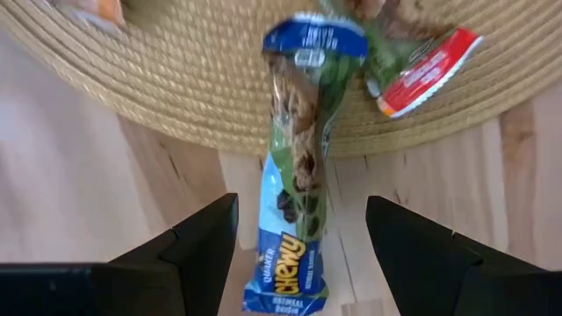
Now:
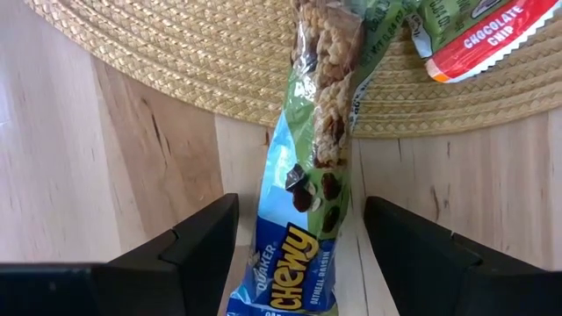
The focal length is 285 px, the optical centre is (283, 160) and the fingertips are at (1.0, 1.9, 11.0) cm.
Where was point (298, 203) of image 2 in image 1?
[287, 218]
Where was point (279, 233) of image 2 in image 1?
[276, 240]
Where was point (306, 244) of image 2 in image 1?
[297, 246]
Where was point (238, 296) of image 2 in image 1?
[251, 287]
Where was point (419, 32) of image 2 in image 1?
[369, 77]
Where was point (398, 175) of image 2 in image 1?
[366, 183]
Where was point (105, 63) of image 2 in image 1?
[128, 119]
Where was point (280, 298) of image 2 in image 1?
[282, 287]
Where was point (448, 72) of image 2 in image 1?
[394, 105]
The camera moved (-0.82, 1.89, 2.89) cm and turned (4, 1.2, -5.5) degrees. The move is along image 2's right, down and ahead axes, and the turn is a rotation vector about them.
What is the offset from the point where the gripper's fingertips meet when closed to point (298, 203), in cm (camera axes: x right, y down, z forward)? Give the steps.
Match in image 1: (287, 218)
Lens distortion: small
With the camera's turn undone = (287, 218) rotated by (-4, -1.2, 5.5) degrees = (274, 239)
Shift in y = 239 − 203 = 36 px
Pixels from centre = 239 − 160 = 79 px
Depth = (focal length × move down − pixels from centre × move ahead) / shift = (285 × 1.89 − 79 × 2.89) / 36 = (538.65 − 228.31) / 36 = 310.34 / 36 = 8.6 cm
Right of the camera = (x − centre x) × depth / focal length = (298 − 283) × 8.6 / 285 = 0.5 cm
Down from the camera = (y − centre y) × depth / focal length = (203 − 160) × 8.6 / 285 = 1.3 cm
Offset = (right, down, depth) − fingertips = (0.5, 1.3, 8.6) − (1.0, 1.9, 11.0) = (-0.5, -0.6, -2.4) cm
If I closed now, would that point be between the fingertips? maybe
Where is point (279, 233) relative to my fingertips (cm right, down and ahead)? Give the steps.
Match in image 1: (276, 240)
Lens distortion: small
With the camera's turn undone = (276, 240) rotated by (-4, -1.2, 5.5) degrees = (261, 261)
Shift in y = 261 − 233 = 28 px
Pixels from centre = 261 − 160 = 101 px
Depth = (focal length × move down − pixels from centre × move ahead) / shift = (285 × 1.89 − 101 × 2.89) / 28 = (538.65 − 291.89) / 28 = 246.76 / 28 = 8.8 cm
Right of the camera = (x − centre x) × depth / focal length = (279 − 283) × 8.8 / 285 = -0.1 cm
Down from the camera = (y − centre y) × depth / focal length = (233 − 160) × 8.8 / 285 = 2.3 cm
Offset = (right, down, depth) − fingertips = (-0.1, 2.3, 8.8) − (1.0, 1.9, 11.0) = (-1.1, 0.4, -2.2) cm
If I closed now, would that point be between the fingertips? yes
